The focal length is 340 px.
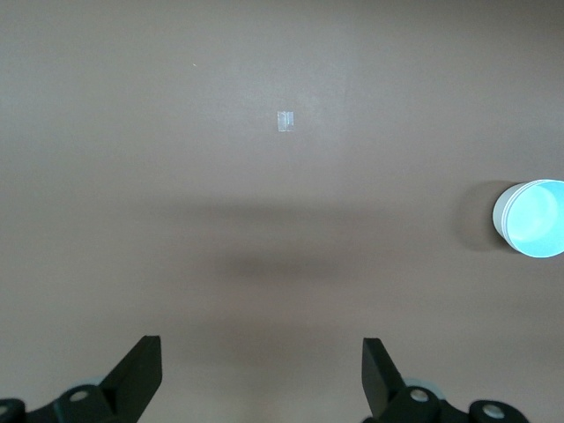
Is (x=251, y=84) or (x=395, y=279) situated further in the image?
(x=395, y=279)

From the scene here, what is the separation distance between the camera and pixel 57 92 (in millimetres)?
528

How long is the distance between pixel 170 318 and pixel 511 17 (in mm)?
729

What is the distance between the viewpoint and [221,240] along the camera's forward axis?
0.577 metres

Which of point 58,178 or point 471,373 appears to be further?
point 471,373

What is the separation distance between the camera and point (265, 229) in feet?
1.879

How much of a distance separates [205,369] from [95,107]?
490 mm

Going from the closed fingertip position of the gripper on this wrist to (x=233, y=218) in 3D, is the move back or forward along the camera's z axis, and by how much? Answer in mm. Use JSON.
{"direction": "forward", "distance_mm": 404}

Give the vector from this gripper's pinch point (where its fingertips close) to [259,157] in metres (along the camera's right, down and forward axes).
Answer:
(-0.030, -0.155, 0.383)

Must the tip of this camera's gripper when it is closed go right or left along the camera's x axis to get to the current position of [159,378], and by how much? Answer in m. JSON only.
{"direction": "left", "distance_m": 0.046}

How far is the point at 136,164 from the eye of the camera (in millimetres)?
551

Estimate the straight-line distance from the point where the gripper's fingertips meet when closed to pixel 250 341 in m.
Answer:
0.484

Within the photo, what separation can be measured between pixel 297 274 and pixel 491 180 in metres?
0.355

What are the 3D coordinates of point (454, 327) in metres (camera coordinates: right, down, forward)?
(0.304, 0.201, 0.608)

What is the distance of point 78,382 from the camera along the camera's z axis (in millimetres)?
636

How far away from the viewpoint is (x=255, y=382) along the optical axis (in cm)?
63.4

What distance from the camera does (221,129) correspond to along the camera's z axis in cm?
53.9

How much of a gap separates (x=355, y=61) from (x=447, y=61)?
14.0 centimetres

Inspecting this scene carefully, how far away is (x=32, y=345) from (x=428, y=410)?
751 millimetres

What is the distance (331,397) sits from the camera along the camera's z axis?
63.8 cm

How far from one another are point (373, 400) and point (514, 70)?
57.8 cm

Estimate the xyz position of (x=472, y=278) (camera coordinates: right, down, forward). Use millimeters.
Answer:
(327, 111, 590)

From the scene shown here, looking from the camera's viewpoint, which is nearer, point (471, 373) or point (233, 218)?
point (233, 218)

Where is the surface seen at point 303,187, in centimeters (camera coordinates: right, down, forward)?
(3.1, -4.6, 55.7)

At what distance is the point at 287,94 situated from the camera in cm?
52.7
